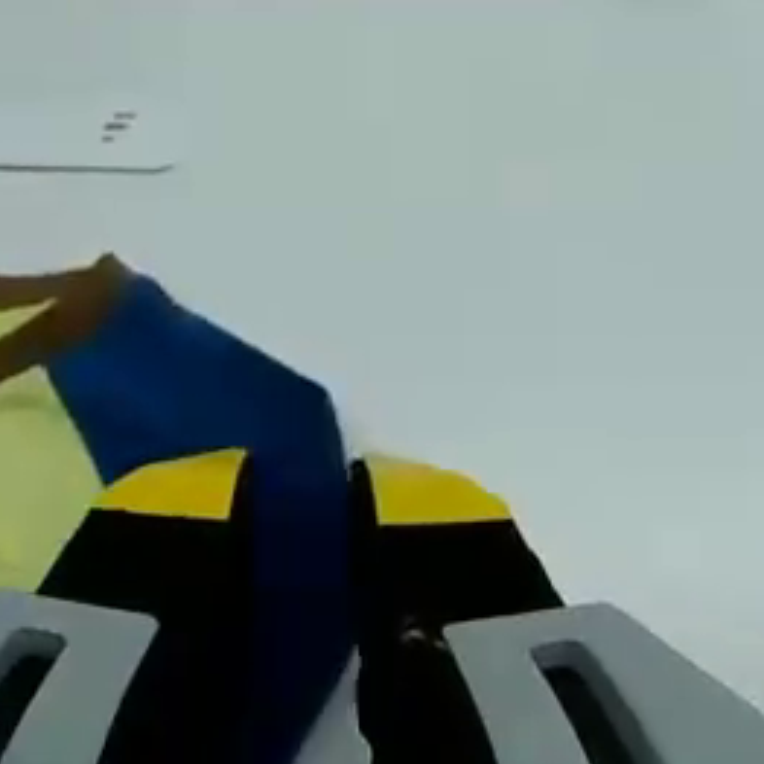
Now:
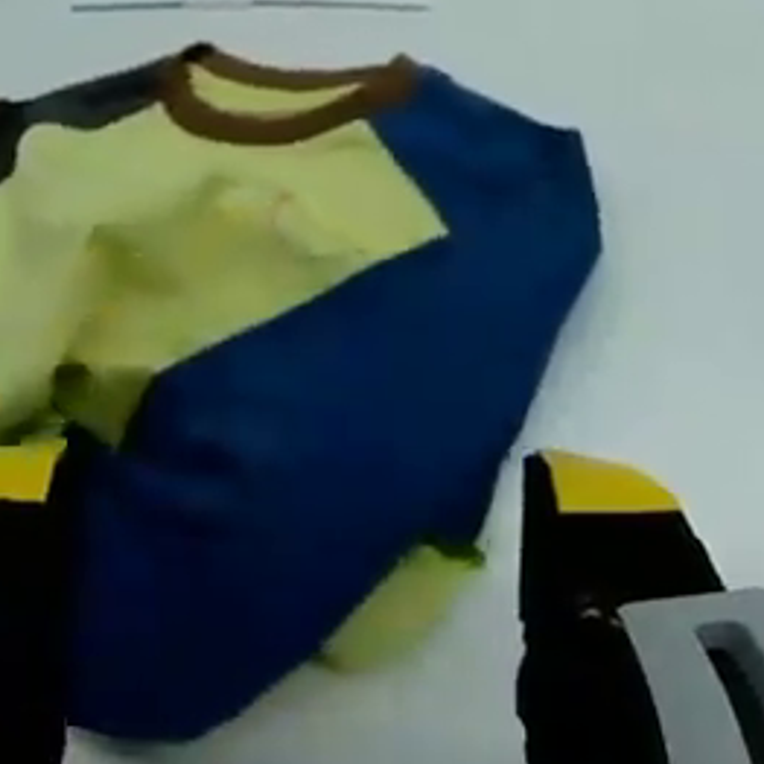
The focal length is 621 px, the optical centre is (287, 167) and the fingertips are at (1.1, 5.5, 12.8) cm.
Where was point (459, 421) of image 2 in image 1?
out of view
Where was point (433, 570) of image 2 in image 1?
out of view
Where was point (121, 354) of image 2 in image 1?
out of view
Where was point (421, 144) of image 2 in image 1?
[107, 403]
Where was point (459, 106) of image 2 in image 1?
[169, 336]
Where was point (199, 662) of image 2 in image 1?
out of view
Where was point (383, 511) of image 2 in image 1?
out of view
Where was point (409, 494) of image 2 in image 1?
out of view
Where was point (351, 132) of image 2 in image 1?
[25, 384]
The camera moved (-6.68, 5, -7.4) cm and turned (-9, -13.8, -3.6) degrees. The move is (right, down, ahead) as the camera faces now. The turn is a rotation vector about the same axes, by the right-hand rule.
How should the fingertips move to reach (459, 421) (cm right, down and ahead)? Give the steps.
Match in image 1: out of view, so can't triangulate
Estimated depth: about 15.7 cm
Right of the camera: about 4.8 cm
Down from the camera: about 7.0 cm
From the fingertips = (right, down, depth) - fingertips = (4.8, 7.0, 15.7) - (1.1, 5.5, 12.8) = (3.7, 1.5, 2.9) cm
Between the fingers? no
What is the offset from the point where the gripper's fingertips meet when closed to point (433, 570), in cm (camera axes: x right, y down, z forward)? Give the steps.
Match in image 1: out of view, so can't triangulate
Estimated depth: about 13.7 cm
Right of the camera: about 3.9 cm
Down from the camera: about 10.7 cm
From the fingertips = (right, down, depth) - fingertips = (3.9, 10.7, 13.7) - (1.1, 5.5, 12.8) = (2.8, 5.2, 0.9) cm
Between the fingers? no
